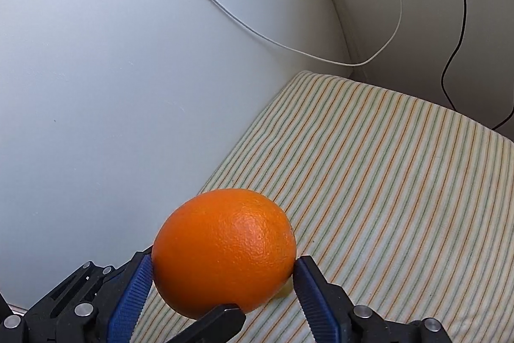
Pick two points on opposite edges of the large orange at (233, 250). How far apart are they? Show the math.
Actual size ~ 6.5 cm
Endpoints: (152, 261), (295, 242)
Apparent size = sqrt((295 - 152)**2 + (261 - 242)**2) = 144 px
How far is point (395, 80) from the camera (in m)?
0.34
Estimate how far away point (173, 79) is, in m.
0.23
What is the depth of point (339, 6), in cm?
31.4
